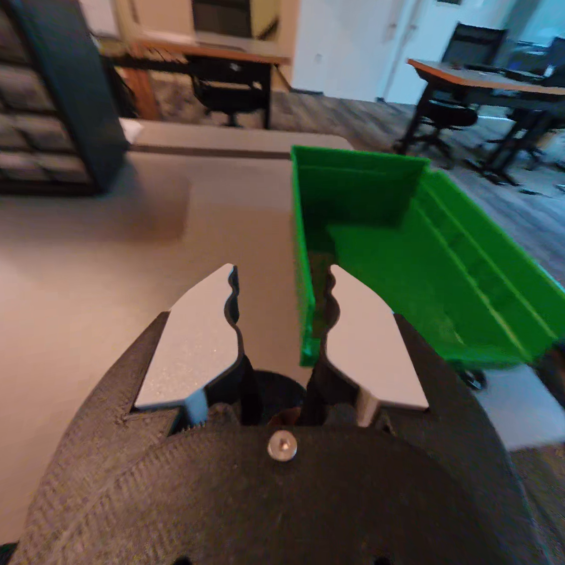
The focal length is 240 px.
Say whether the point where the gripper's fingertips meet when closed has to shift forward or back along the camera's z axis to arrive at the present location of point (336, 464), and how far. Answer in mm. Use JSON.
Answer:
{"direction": "back", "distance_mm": 97}

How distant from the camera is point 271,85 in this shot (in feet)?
5.37

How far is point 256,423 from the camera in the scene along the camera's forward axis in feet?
0.60

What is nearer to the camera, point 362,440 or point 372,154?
point 362,440

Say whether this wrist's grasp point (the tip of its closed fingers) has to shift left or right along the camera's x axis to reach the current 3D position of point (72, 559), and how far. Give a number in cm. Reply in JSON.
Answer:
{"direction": "left", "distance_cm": 3.2}

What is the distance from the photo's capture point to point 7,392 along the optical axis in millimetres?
191

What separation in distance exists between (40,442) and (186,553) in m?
0.22

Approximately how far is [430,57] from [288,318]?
566.1cm

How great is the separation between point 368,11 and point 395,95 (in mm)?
1251

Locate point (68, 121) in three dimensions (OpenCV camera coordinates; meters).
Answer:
(-0.268, -0.201, 0.296)

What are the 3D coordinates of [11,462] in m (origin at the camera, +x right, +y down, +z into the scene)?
(-0.188, 0.125, 0.165)

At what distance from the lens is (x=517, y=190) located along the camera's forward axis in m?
2.31

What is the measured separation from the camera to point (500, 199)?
2136 mm

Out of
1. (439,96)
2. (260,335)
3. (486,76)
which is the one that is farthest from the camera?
(439,96)

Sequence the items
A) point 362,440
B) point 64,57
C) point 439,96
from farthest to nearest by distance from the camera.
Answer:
point 439,96 > point 64,57 > point 362,440

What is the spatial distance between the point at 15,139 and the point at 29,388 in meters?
0.33

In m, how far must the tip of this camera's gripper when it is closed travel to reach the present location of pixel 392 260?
0.27

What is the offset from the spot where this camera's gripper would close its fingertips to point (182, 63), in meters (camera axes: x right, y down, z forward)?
(-0.587, -1.282, 1.249)

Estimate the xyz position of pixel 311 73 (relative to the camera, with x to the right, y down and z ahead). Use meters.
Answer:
(0.457, -3.332, 3.772)

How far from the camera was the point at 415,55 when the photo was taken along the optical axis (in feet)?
12.41

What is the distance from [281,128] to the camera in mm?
2766

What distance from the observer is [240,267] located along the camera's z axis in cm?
31.0

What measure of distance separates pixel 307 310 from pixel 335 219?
0.911 feet

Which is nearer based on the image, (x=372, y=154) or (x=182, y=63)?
(x=372, y=154)

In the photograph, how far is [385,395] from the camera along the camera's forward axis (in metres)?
0.06

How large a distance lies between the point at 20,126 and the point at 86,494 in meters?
0.45
